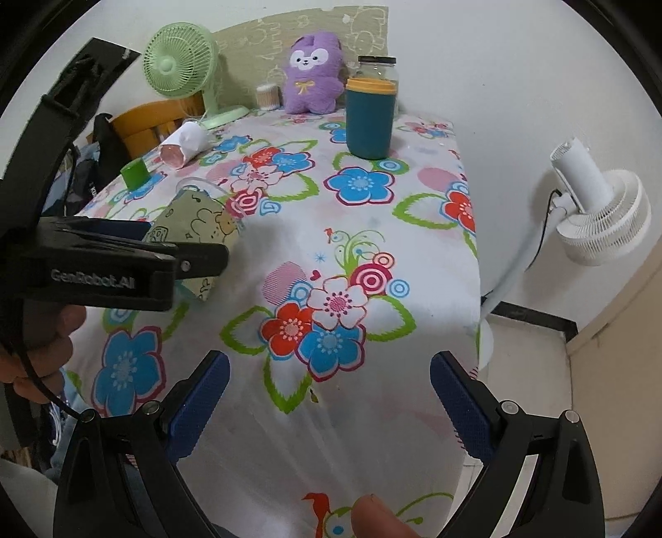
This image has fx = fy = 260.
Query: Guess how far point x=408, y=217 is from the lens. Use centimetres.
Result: 23.2
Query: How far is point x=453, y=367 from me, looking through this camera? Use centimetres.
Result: 9.3
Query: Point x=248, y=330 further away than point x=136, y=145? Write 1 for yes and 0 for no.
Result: 0
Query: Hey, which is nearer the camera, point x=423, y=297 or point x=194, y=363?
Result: point x=194, y=363
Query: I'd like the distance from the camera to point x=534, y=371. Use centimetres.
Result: 78.7
